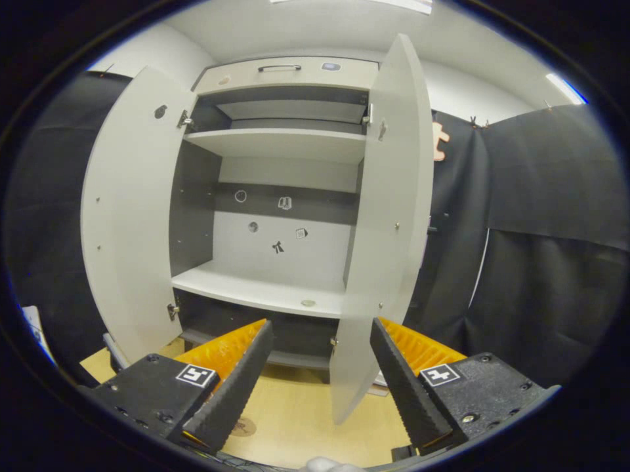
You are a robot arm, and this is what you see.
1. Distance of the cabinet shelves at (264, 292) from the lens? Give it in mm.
561mm.
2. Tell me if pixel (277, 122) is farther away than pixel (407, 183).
Yes.
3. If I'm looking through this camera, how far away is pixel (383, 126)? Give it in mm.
281mm.
